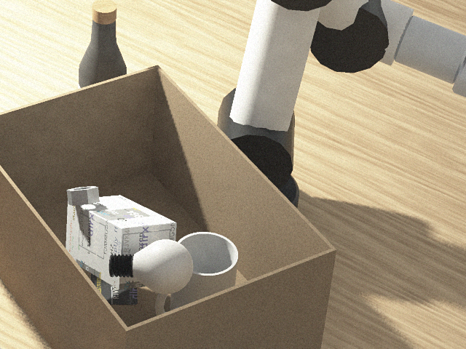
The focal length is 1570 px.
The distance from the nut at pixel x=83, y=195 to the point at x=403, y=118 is 0.6 m.
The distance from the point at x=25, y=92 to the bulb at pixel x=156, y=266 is 0.6 m.
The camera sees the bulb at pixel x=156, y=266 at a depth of 1.7 m.
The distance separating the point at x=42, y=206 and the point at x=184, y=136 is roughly 0.2 m.
